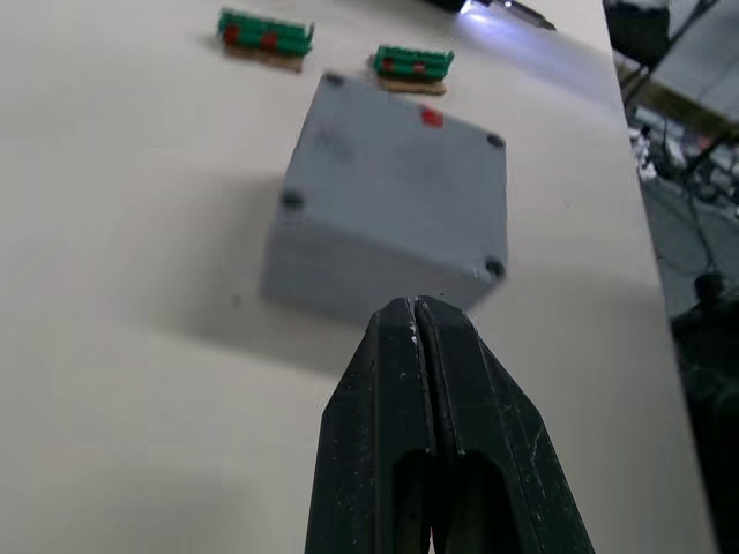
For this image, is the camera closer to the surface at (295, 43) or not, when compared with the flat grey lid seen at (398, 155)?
no

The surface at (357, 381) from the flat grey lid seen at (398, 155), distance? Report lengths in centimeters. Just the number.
9.4

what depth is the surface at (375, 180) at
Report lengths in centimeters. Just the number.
13.6

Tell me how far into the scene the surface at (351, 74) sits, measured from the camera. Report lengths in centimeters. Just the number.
24.0

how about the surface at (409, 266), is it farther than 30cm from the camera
no

